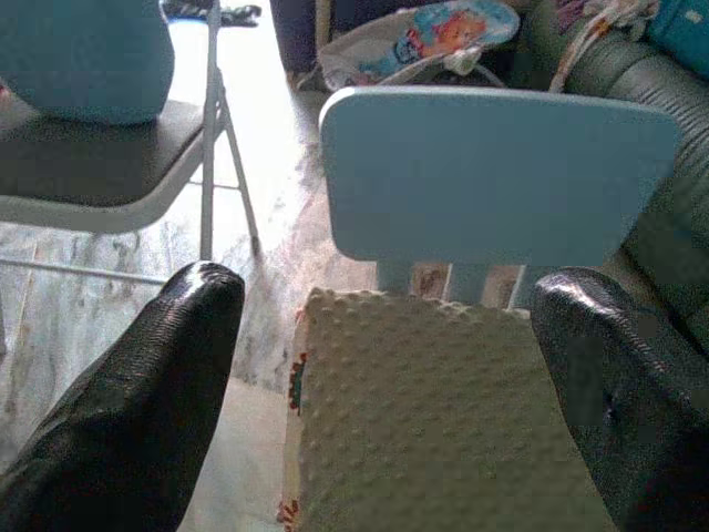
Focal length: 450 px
(1) In terms of distance from the camera, does pixel (186, 303) exceed pixel (432, 512)? Yes or no?
Solution: No
(2) Roughly how far is pixel (186, 303) from pixel (434, 349) in the actual scene? Reply in plain English.
Solution: They're about 40.8 cm apart.
(3) What depth would a depth sensor at the camera report for pixel (239, 444)? Reply in plain English.
Solution: It's roughly 80.7 cm from the lens.
(4) Guess how far pixel (434, 349) is from the lens. Reply in plain English.
Solution: About 46.6 cm from the camera.
